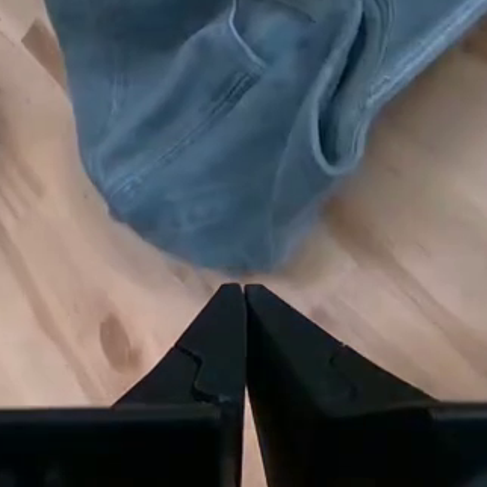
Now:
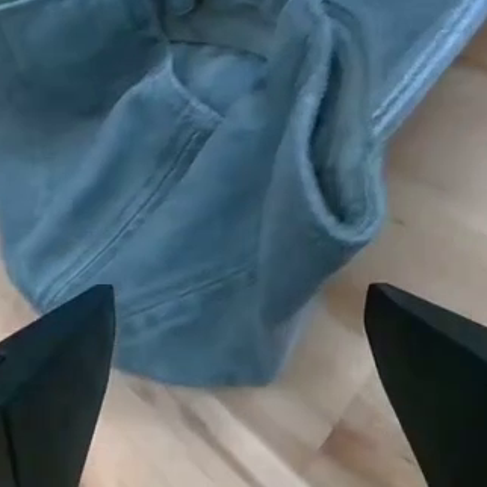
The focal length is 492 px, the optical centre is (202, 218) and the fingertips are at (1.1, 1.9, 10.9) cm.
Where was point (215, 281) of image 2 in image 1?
[242, 194]
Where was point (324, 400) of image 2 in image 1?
[310, 291]
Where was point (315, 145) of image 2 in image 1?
[332, 103]
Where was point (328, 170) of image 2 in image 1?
[332, 122]
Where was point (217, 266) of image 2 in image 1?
[245, 184]
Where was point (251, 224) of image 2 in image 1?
[275, 156]
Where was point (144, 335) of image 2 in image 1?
[185, 228]
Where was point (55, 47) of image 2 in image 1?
out of view
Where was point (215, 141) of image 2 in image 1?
[260, 85]
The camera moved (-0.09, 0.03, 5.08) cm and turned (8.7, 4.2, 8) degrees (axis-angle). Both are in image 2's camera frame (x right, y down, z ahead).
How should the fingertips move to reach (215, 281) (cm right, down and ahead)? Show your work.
In image 1: (242, 194)
Lens distortion: small
With the camera's turn undone = (242, 194) rotated by (-8.7, -4.2, -8) degrees = (207, 266)
Parallax in y = 266 − 281 = -15 px
Pixels from centre = 266 − 218 = 48 px
Depth = (focal length × move down − pixels from centre × move ahead) / parallax = (492 × 0.03 − 48 × 5.08) / (-15) = (14.76 − 243.84) / (-15) = -229.08 / (-15) = 15.3 cm
Right of the camera = (x − centre x) × depth / focal length = (215 − 202) × 15.3 / 492 = 0.4 cm
Down from the camera = (y − centre y) × depth / focal length = (281 − 218) × 15.3 / 492 = 2.0 cm
Offset = (right, down, depth) − fingertips = (0.4, 2.0, 15.3) − (1.1, 1.9, 10.9) = (-0.7, 0.1, 4.4) cm
Between the fingers? no
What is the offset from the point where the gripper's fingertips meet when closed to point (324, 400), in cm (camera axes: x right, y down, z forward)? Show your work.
In image 1: (310, 291)
Lens distortion: small
With the camera's turn undone = (310, 291) rotated by (-8.7, -4.2, -8) degrees = (290, 354)
Parallax in y = 354 − 400 = -46 px
Pixels from centre = 354 − 218 = 136 px
Depth = (focal length × move down − pixels from centre × move ahead) / parallax = (492 × 0.03 − 136 × 5.08) / (-46) = (14.76 − 690.88) / (-46) = -676.12 / (-46) = 14.7 cm
Right of the camera = (x − centre x) × depth / focal length = (324 − 202) × 14.7 / 492 = 3.6 cm
Down from the camera = (y − centre y) × depth / focal length = (400 − 218) × 14.7 / 492 = 5.4 cm
Offset = (right, down, depth) − fingertips = (3.6, 5.4, 14.7) − (1.1, 1.9, 10.9) = (2.5, 3.5, 3.8) cm
Between the fingers? no
